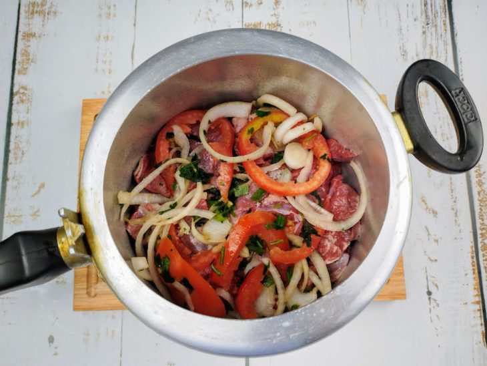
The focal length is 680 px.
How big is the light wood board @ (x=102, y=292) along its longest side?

291mm

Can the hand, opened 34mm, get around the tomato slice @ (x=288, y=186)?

no

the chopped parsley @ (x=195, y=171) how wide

18mm

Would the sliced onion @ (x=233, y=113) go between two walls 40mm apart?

no

